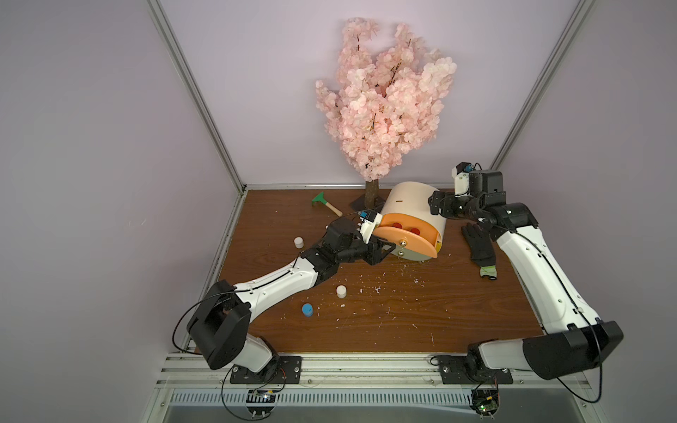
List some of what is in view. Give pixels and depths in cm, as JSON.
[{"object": "pink cherry blossom tree", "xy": [379, 108], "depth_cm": 66.5}]
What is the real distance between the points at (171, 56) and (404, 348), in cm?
116.1
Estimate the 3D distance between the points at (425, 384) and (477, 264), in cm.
45.6
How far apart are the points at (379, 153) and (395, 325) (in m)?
0.554
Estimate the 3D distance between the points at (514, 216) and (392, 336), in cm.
52.8
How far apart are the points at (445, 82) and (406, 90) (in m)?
0.109
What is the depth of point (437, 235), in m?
0.806
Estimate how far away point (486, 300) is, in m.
0.887
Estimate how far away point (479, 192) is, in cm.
56.5
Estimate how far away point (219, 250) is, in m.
1.075
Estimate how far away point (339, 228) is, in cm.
61.5
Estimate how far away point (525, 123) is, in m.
0.968
